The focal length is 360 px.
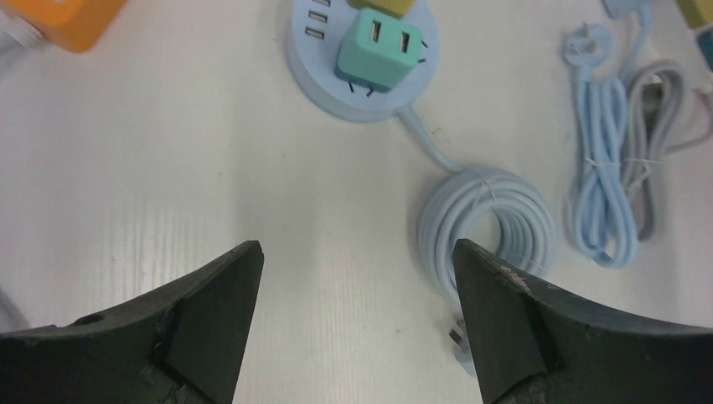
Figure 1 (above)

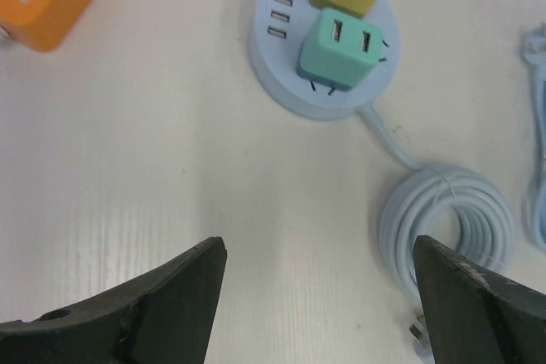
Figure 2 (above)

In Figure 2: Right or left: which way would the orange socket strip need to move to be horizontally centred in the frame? Right.
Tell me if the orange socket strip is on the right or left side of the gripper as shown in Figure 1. Left.
